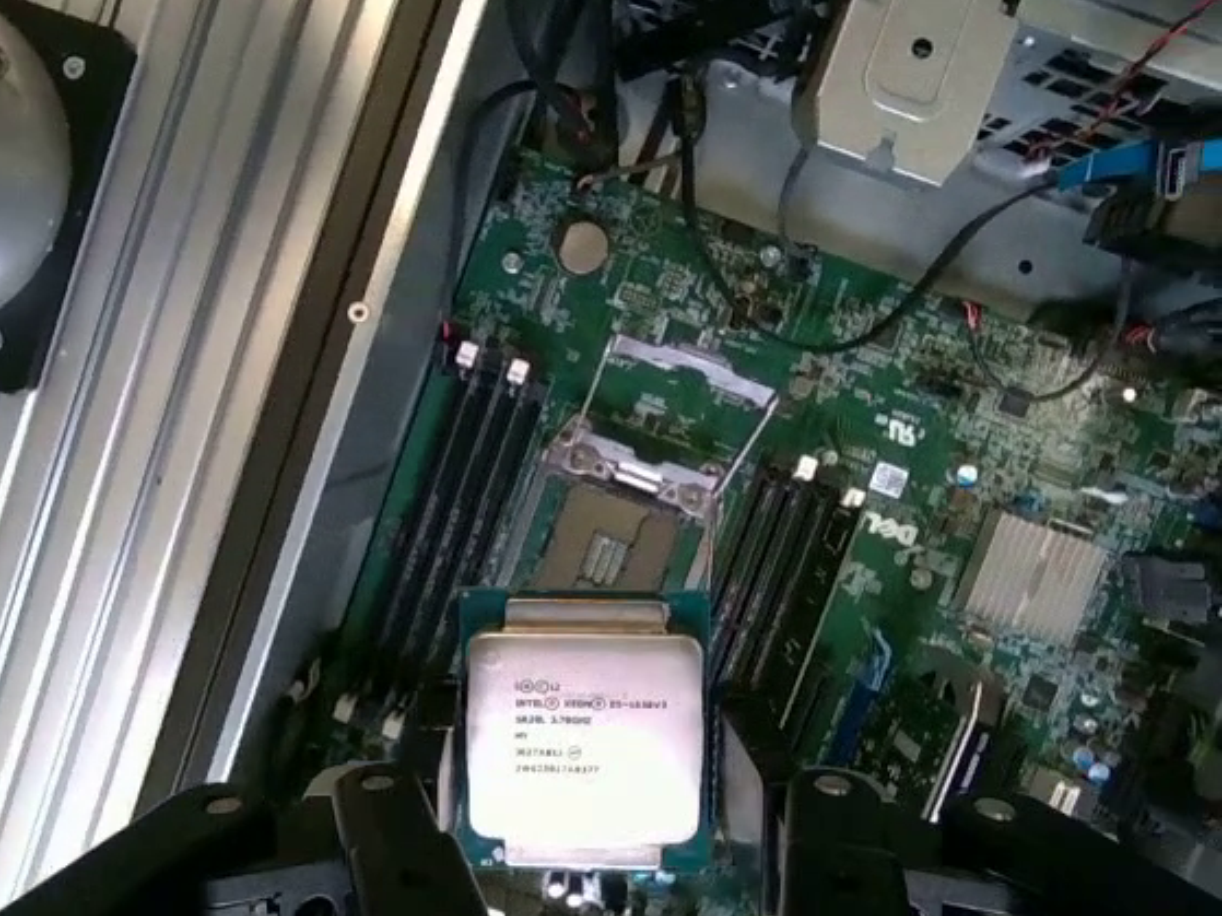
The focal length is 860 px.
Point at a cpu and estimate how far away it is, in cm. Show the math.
Location: (584, 735)
Endpoints: (579, 868), (585, 597)
Span in pixels = sqrt((585 - 579)**2 + (868 - 597)**2) = 271 px
Actual span ~ 4.4 cm
Distance from the camera = focal length * actual span / span in pixels = 860 * 4.4 / 271 = 14.0 cm
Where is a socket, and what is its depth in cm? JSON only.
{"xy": [624, 523], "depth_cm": 34.1}
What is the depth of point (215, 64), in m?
0.365
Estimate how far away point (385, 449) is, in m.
0.320
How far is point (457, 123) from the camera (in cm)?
24.6
